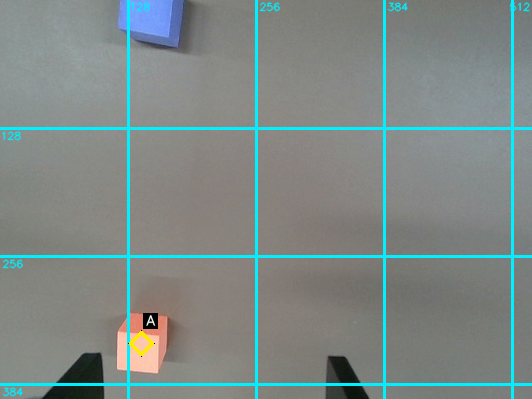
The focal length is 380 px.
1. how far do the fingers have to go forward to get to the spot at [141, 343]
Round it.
37 cm
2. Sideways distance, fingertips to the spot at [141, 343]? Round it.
left: 13 cm
